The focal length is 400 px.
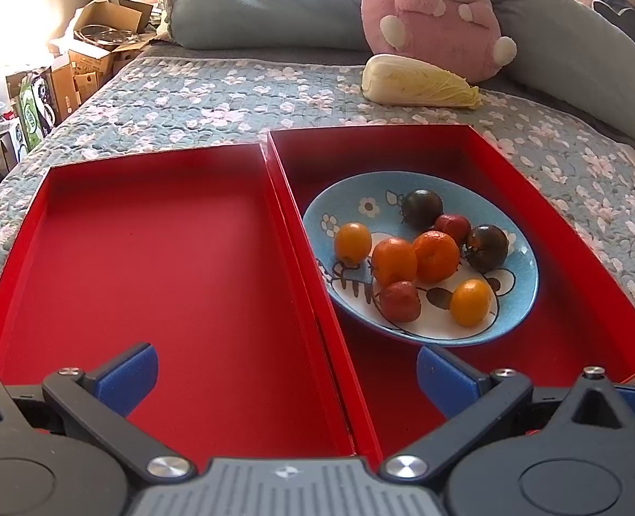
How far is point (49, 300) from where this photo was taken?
0.879 feet

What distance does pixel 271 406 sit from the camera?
0.761 ft

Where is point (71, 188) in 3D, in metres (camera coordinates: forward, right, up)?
(0.365, -0.259, 0.074)

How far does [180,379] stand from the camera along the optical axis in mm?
239

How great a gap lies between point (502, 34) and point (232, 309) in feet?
2.79

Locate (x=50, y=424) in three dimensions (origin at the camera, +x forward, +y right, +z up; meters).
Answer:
(0.078, -0.066, -0.042)

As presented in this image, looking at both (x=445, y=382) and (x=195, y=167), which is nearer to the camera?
(x=445, y=382)

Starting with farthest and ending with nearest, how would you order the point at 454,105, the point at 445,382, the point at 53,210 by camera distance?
the point at 454,105
the point at 53,210
the point at 445,382

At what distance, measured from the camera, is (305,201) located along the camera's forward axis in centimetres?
38.1

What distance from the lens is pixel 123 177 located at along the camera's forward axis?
0.38 meters

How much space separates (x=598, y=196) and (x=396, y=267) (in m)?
0.39

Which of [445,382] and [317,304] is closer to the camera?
[445,382]

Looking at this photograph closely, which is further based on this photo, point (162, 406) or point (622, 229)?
point (622, 229)

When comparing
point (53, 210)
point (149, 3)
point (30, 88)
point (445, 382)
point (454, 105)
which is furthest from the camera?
point (149, 3)

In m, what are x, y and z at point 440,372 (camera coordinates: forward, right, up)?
(0.121, 0.039, -0.036)

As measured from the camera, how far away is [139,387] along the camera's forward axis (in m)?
0.12

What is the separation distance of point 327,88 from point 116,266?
47.3cm

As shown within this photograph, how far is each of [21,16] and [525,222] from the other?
6.608 ft

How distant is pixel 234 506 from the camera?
51 millimetres

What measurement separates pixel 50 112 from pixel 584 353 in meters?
1.80

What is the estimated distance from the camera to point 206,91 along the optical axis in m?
0.59

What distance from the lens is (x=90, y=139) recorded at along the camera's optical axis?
0.46 metres

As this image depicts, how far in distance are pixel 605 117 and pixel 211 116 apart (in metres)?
0.79
